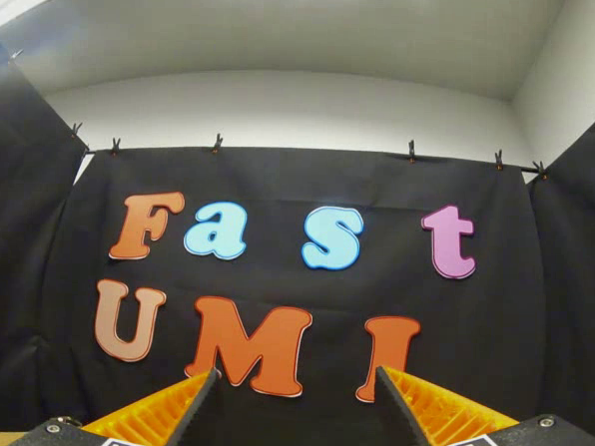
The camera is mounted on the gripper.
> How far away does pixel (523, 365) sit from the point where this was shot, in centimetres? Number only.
67.0
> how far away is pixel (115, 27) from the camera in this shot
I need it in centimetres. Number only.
184.8
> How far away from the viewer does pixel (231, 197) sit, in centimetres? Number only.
107.0
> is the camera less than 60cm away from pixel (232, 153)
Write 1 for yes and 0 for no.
0
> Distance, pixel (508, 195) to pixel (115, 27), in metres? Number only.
2.963
